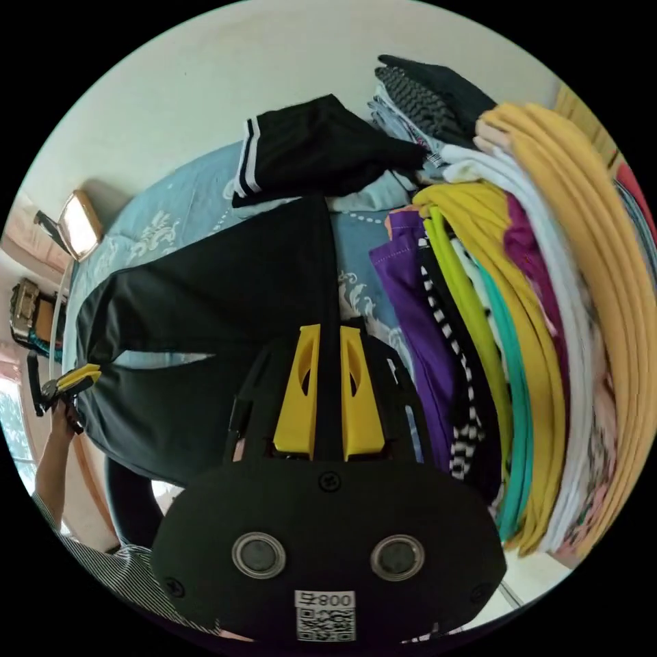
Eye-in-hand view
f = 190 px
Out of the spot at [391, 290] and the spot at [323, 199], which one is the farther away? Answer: the spot at [323, 199]
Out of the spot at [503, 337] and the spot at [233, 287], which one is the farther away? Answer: the spot at [233, 287]
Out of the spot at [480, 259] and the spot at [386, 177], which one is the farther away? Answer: the spot at [386, 177]
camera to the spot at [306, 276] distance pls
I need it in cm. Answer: approximately 26.4 centimetres
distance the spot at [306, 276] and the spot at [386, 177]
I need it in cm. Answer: approximately 21.4 centimetres
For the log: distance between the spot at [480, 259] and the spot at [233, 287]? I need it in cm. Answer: approximately 31.0 centimetres
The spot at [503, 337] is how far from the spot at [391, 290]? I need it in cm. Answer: approximately 13.3 centimetres
